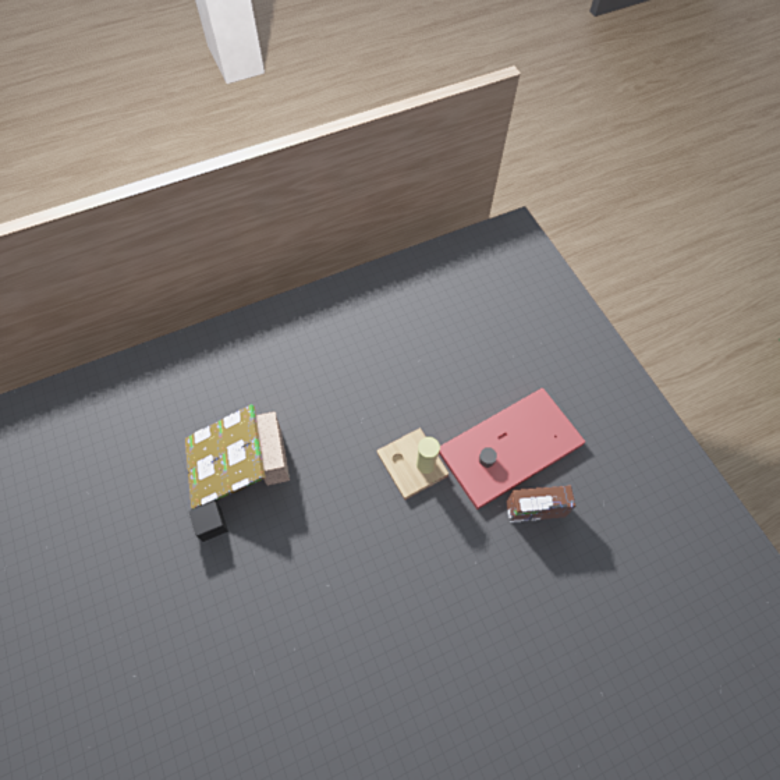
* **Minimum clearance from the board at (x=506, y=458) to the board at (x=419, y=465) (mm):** 6
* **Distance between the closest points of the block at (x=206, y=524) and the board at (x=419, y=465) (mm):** 232
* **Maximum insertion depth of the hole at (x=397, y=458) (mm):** 7
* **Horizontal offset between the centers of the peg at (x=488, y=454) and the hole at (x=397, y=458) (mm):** 127
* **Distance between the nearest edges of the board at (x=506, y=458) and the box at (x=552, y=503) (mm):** 12
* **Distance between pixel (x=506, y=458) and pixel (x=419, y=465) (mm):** 128
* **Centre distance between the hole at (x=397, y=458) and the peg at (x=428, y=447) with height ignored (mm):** 41
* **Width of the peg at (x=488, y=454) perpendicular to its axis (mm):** 25
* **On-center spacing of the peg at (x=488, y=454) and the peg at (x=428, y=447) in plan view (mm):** 88
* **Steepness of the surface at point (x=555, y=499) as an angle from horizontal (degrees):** 0
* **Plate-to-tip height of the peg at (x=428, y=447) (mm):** 67
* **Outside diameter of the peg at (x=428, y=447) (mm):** 28
